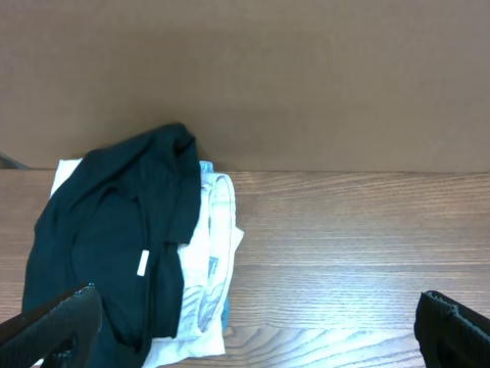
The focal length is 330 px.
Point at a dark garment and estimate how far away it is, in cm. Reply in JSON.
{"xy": [121, 210], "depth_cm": 39.6}
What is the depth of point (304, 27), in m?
0.30
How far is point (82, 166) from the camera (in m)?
0.41
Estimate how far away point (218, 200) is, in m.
0.48
